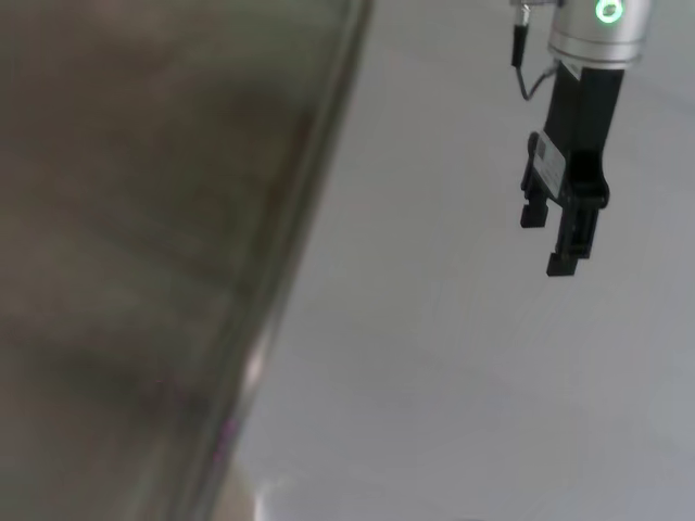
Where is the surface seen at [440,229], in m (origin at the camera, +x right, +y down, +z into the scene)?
(0.086, -0.033, 0.658)

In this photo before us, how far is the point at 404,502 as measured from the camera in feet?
1.841

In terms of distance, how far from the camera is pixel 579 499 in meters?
0.591

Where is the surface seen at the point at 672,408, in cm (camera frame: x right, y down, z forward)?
(30.0, 13.8, 62.6)

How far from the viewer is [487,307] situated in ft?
2.098

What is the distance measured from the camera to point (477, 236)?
66.3 centimetres

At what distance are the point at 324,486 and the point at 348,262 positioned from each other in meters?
0.203

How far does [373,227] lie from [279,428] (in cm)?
21.1

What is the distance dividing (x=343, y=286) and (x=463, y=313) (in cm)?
11.9

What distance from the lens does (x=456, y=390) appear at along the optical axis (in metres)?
0.602

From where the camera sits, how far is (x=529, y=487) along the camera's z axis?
58.6cm

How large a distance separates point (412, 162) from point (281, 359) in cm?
24.6

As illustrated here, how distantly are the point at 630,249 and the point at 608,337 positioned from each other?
106 mm

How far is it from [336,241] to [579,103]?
0.295m

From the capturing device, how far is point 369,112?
2.250 ft

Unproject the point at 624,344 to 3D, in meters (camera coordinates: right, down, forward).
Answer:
(0.263, 0.081, 0.646)

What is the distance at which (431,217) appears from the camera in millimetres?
660

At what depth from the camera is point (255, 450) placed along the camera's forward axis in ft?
1.801
